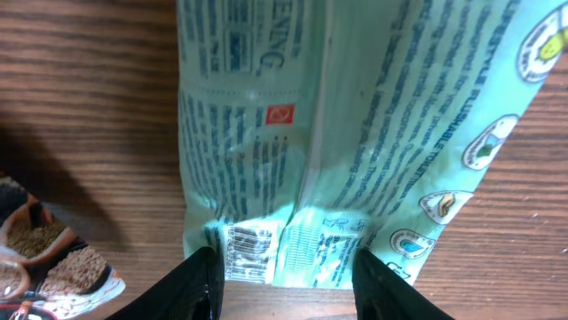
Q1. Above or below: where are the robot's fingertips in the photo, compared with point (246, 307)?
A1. above

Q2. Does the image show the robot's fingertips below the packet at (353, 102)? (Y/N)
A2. Y

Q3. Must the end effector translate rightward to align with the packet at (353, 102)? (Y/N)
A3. Y

